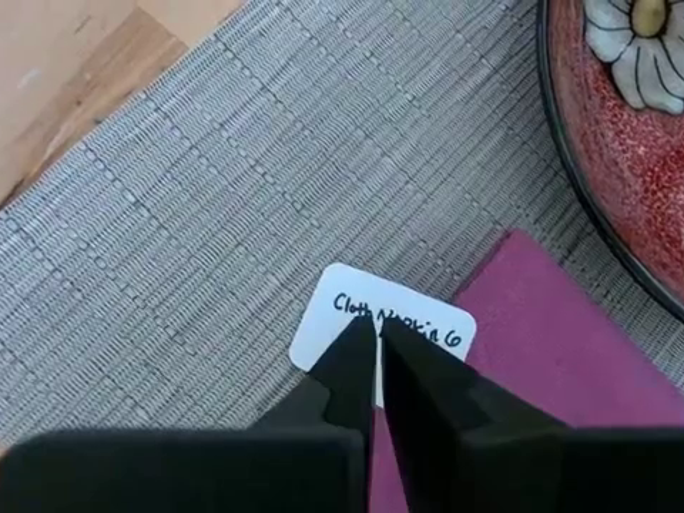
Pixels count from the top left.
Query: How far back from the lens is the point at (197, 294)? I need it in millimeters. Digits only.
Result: 145
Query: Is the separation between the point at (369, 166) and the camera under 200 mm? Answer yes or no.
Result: yes
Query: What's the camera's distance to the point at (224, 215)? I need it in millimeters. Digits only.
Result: 149
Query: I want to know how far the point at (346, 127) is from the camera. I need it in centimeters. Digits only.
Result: 16.0
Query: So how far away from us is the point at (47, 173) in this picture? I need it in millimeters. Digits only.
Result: 141
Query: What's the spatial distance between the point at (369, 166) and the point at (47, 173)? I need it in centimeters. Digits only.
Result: 10.2
